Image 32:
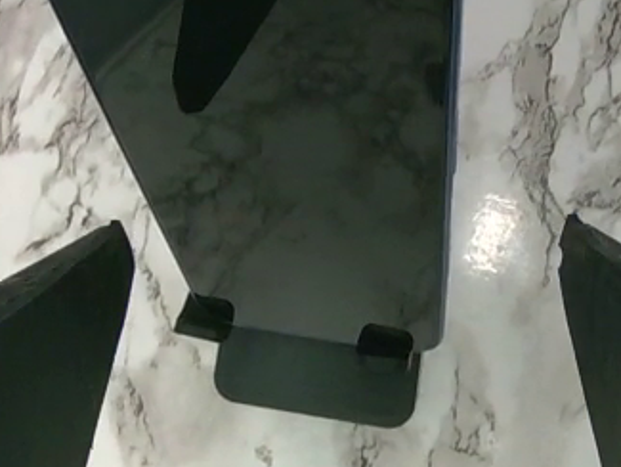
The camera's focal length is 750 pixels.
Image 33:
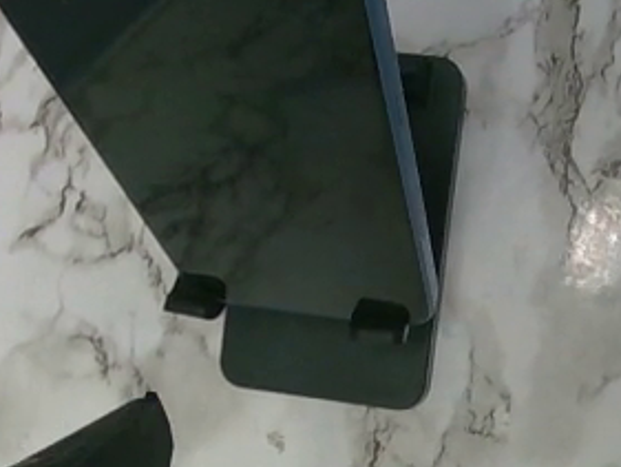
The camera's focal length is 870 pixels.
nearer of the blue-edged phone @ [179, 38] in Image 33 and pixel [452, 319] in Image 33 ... The blue-edged phone @ [179, 38] in Image 33
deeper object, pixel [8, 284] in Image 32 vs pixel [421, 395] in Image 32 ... Pixel [421, 395] in Image 32
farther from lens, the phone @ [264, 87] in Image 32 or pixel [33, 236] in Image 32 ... Pixel [33, 236] in Image 32
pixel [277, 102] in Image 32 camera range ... 14 centimeters
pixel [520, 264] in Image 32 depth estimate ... 26 centimeters
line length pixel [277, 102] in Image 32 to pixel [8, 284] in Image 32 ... 5 centimeters
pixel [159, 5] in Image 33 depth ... 16 centimeters
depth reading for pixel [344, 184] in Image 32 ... 15 centimeters
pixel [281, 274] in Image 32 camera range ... 20 centimeters
